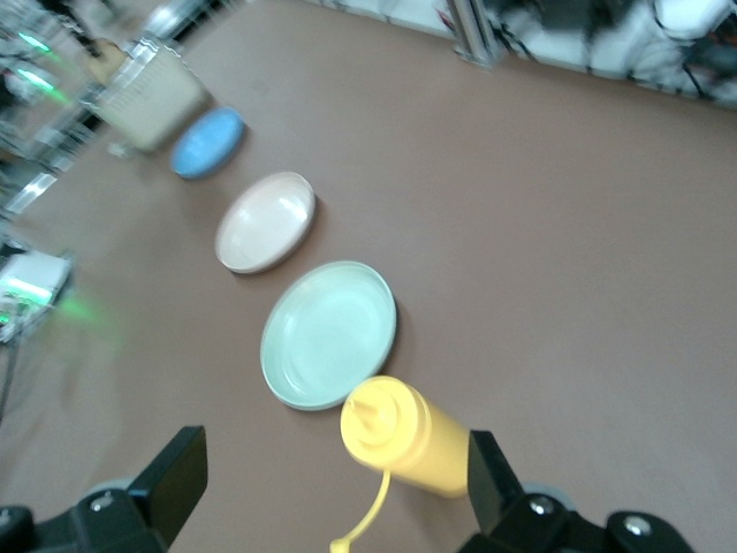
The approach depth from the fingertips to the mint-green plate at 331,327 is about 41.9 cm.
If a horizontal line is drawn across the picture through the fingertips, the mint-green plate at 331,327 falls above it.
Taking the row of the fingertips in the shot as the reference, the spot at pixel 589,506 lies below it.
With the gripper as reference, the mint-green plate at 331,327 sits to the left.
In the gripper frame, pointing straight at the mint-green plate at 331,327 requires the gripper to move down.
